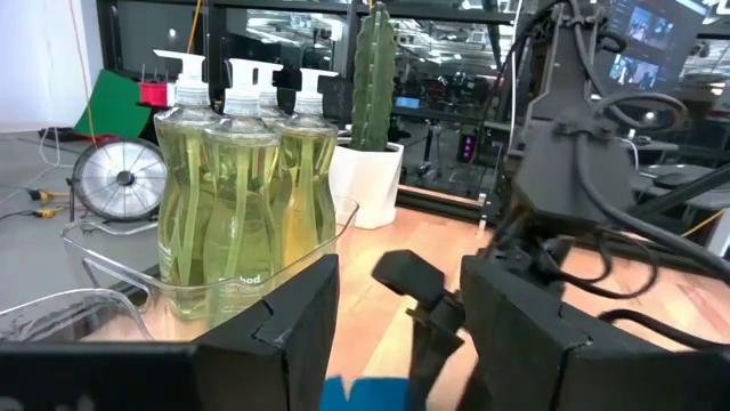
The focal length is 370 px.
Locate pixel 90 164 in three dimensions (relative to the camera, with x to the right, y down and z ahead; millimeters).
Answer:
(-1800, -286, 2369)

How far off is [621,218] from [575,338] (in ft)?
0.553

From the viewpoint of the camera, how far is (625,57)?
1237mm

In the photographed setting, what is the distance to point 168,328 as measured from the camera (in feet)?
1.163

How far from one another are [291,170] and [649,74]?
1518mm

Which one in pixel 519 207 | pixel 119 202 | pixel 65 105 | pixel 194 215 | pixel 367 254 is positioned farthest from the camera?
pixel 65 105

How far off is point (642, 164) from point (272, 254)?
1.458 metres

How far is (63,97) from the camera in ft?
12.290

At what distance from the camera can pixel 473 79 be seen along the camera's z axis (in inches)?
149.43

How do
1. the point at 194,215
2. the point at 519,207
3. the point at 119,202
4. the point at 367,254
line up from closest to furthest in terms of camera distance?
the point at 519,207 → the point at 194,215 → the point at 367,254 → the point at 119,202

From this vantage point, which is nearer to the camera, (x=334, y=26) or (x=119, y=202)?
(x=119, y=202)

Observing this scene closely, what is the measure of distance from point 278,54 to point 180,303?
4173 millimetres

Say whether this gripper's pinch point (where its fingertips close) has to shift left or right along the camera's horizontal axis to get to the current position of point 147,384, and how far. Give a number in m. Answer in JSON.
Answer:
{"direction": "left", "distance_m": 0.032}

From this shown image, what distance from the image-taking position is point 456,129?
397.1cm

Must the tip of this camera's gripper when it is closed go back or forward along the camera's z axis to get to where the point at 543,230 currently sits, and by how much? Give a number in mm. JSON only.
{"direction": "forward", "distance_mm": 129}

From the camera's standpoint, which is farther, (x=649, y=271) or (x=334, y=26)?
(x=334, y=26)

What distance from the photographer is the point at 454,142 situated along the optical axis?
400.6 centimetres

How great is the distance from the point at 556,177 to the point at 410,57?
4032 mm

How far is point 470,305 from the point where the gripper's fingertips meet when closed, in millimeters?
22

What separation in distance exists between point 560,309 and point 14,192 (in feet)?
12.194

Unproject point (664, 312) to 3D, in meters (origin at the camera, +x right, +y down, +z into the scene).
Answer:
(0.409, 0.142, 0.505)

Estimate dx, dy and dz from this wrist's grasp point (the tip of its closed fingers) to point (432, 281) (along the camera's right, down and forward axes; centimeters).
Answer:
(3.5, 3.1, 14.7)

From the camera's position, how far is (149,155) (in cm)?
249.9

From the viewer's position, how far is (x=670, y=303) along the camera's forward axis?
532 mm

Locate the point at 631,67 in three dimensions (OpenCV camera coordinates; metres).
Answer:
(0.913, -0.490, 1.268)

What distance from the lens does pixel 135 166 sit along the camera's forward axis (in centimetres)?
247.7
